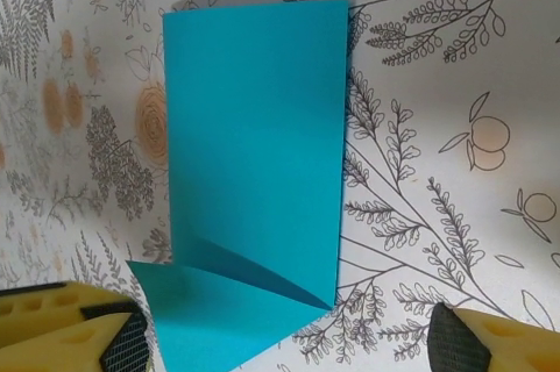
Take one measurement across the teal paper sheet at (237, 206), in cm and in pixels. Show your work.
True span ≈ 14.9 cm
Opposite edges: (228, 371), (249, 6)
Span in pixels = √((249 − 228)² + (371 − 6)²) = 366 px
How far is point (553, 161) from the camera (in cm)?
10.1
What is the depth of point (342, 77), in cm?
13.9
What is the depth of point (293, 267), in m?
0.16
